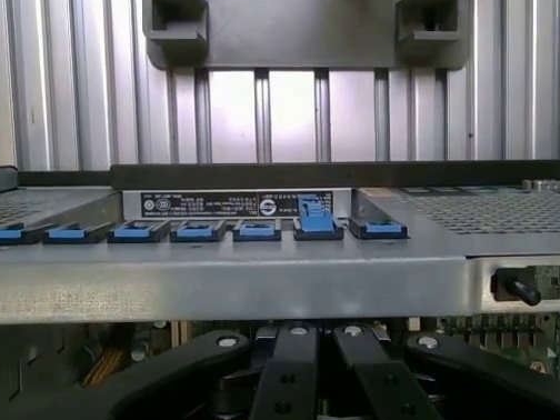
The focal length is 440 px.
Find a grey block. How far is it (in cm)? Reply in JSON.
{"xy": [431, 13], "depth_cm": 26.2}
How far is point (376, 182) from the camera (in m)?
0.27
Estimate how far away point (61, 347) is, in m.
0.21
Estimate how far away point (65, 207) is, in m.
0.20
